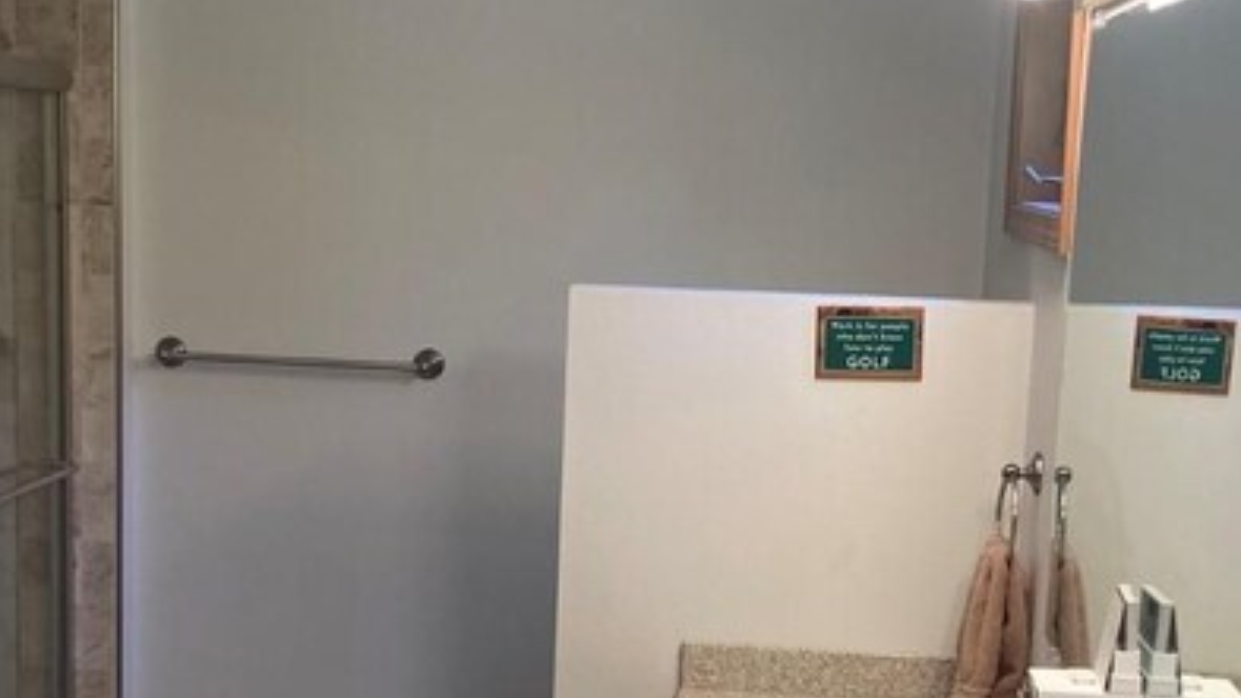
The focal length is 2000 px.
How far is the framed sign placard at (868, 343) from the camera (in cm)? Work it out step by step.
Edge pixels: (814, 343), (923, 343)
True size: about 17.9 cm
Size in pixels = 923 - 814 = 109 px
Depth = focal length * true size / size in pixels = 2000 * 17.9 / 109 = 328.4 cm
